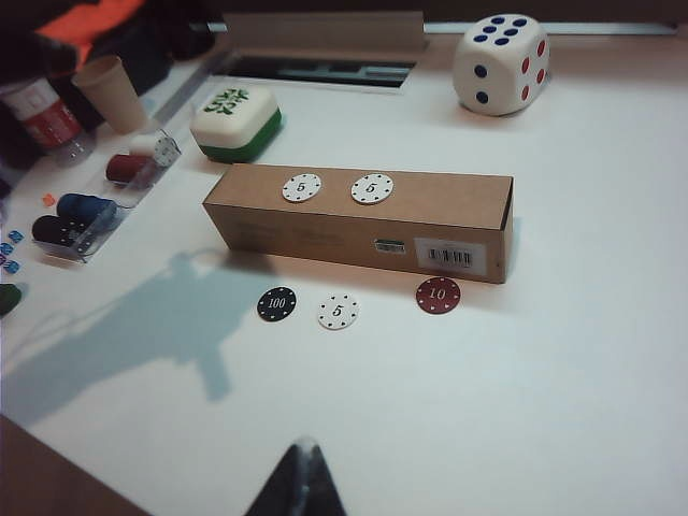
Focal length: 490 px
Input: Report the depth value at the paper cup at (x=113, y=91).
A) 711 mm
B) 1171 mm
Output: A) 711 mm
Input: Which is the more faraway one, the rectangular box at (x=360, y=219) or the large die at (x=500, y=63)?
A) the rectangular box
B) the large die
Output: B) the large die
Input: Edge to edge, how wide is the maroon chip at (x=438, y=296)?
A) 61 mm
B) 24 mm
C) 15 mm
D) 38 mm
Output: D) 38 mm
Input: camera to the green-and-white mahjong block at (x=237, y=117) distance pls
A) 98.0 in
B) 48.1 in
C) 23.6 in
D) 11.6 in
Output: C) 23.6 in
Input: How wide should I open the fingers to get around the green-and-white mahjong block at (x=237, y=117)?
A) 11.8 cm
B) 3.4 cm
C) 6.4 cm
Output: A) 11.8 cm
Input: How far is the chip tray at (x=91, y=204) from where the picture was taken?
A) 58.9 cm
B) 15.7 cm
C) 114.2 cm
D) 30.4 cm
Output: A) 58.9 cm
